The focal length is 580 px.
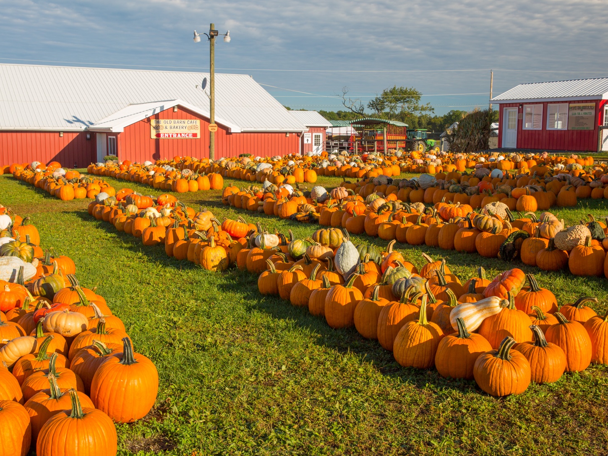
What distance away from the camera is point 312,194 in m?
12.2

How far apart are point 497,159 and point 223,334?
18226mm

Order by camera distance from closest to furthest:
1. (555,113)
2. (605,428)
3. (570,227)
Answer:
(605,428) → (570,227) → (555,113)

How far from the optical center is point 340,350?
4.82m

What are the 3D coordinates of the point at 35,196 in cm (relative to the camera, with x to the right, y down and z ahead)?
(-778, -90, 1675)

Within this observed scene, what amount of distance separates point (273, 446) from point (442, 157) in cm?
2164

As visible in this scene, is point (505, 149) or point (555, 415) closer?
point (555, 415)

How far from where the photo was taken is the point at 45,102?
111 ft

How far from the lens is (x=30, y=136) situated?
3087 centimetres

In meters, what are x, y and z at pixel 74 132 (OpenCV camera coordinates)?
(-12.71, -5.30, 31.93)

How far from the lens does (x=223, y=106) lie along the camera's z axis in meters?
37.9

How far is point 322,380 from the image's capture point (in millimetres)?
4236

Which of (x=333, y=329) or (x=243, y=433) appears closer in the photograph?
(x=243, y=433)

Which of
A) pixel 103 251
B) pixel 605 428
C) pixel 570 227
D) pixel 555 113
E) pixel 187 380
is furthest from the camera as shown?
pixel 555 113

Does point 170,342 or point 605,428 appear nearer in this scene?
point 605,428

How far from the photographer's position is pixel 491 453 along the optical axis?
329cm

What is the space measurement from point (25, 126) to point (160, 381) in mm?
30361

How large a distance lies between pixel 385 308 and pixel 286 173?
14.1m

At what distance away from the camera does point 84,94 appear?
119ft

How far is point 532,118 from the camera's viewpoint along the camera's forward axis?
33015 millimetres

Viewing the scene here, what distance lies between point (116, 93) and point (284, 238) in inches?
1297

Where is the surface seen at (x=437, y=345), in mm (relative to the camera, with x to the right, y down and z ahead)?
(986, 868, 4319)

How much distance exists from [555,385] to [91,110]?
34.6 metres
